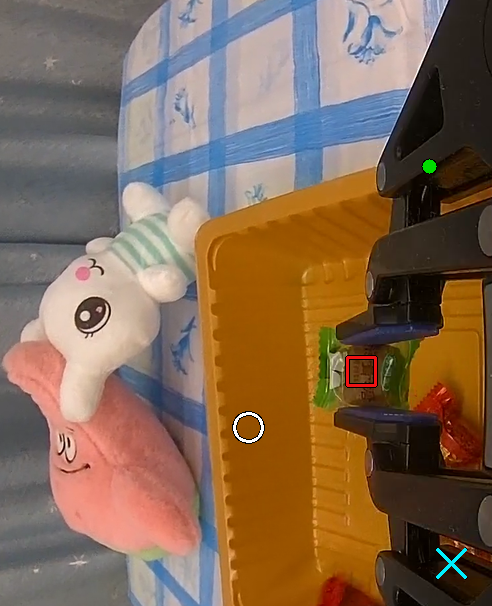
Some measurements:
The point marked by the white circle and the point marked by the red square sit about 18.2cm from each other.
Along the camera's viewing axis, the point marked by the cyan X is 7.1cm out.
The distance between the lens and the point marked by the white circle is 30.1cm.
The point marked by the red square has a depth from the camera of 13.1cm.
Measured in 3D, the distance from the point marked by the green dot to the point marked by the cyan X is 6.7cm.
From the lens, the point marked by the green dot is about 7.6cm away.
